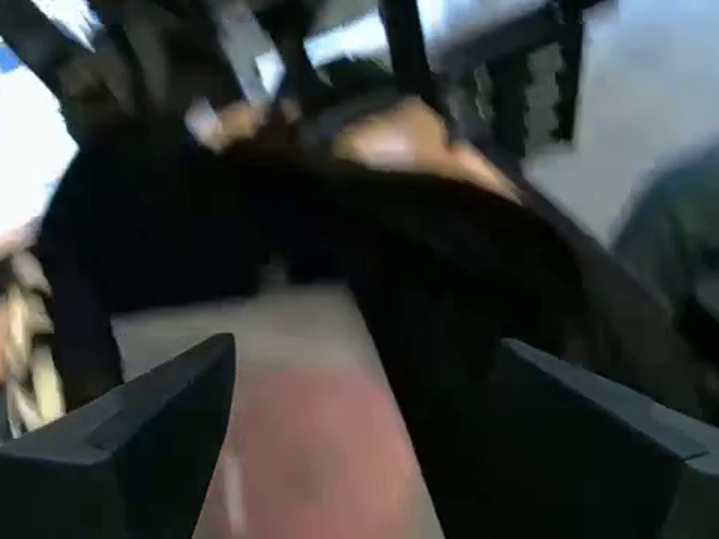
Guess how far pixel (114,63) is from the lens. I need it in inches.
11
Work out whether pixel (470,114) or pixel (155,454) is the more distant one.
pixel (470,114)
the camera and pixel (149,446) less than 1 inch apart? (Y/N)
N
please estimate depth for pixel (473,129)
I need it in inches.
22
